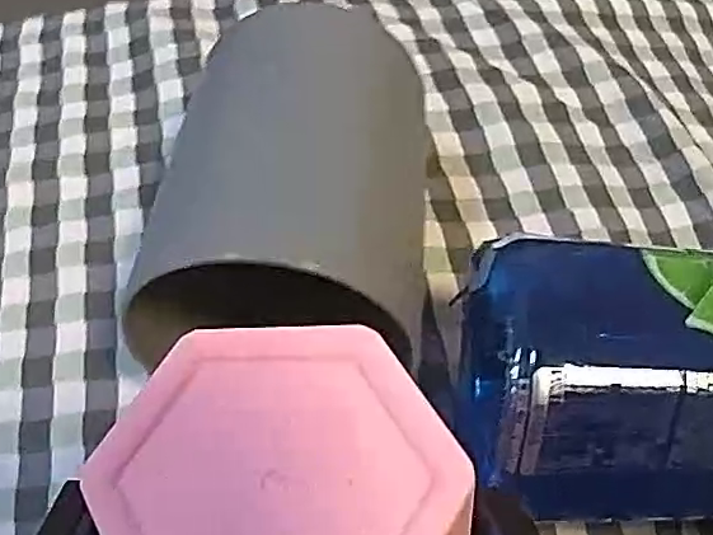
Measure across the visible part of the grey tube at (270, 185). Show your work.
True span: about 6.4 cm
Opposite edges: (161, 183), (424, 190)
Span in the image = sqrt((424 - 161)^2 + (190 - 183)^2) = 263 px
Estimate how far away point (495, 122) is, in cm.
27.1
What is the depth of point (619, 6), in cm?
31.8
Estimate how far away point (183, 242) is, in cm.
16.5
